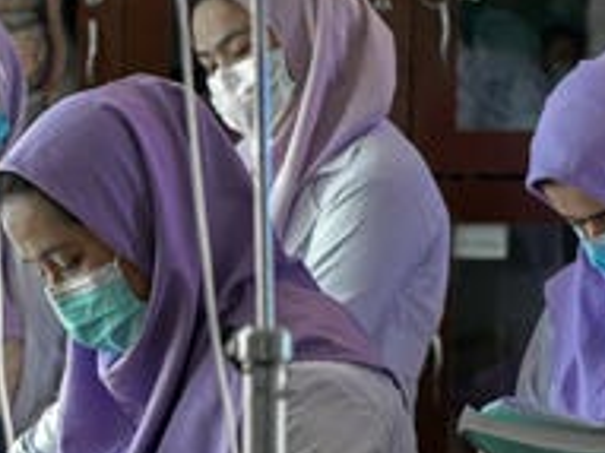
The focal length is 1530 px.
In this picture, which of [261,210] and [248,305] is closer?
[261,210]

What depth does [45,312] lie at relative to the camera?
2444 millimetres

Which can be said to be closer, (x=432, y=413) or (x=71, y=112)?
(x=71, y=112)

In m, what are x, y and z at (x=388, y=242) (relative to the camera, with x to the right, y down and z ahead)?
(0.12, 0.02, 2.18)

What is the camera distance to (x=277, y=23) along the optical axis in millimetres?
2332

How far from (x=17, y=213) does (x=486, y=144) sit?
1.86 metres

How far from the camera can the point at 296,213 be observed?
228 cm

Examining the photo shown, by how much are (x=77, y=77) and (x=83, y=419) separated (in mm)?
1724

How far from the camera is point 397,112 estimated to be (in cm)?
318

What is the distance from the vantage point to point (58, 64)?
3.17 m

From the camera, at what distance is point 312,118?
231 cm

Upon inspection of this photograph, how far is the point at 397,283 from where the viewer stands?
2190mm

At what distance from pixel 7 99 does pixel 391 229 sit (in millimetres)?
794

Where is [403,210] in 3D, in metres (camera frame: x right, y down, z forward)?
(0.14, -0.02, 2.20)

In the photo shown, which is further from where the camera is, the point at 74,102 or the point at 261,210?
the point at 74,102

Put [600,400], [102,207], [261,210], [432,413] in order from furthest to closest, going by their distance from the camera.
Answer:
[432,413] > [600,400] > [102,207] > [261,210]

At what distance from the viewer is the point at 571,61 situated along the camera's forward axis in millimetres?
3254

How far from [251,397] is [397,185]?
52.9 inches

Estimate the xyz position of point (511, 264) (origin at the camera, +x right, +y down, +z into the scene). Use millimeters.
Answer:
(436, 80, 3304)

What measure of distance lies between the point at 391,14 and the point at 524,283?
642mm

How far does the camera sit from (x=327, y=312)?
4.76 ft

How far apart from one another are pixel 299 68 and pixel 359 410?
1.06 metres

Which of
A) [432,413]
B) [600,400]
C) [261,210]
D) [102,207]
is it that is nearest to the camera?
[261,210]
